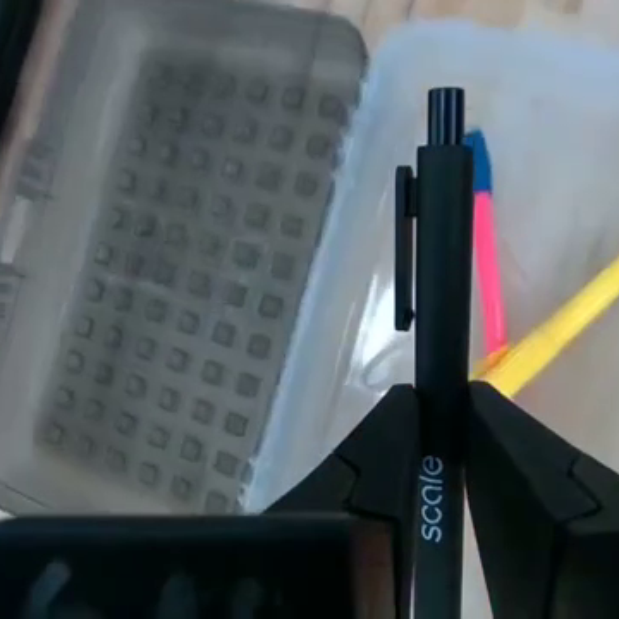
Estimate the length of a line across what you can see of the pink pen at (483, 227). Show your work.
True size ≈ 7.9 cm
Edge pixels: (474, 137), (496, 353)
Size in pixels = √((496 − 474)² + (353 − 137)²) = 217 px
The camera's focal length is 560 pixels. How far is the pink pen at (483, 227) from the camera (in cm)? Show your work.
Distance from the camera = focal length × true size / size in pixels = 560 × 7.9 / 217 = 20.4 cm
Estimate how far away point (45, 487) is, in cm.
23.7
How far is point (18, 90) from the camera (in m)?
0.27
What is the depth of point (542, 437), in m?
0.08
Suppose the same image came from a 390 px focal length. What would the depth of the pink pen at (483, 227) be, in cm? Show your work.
Distance from the camera = focal length × true size / size in pixels = 390 × 7.9 / 217 = 14.2 cm
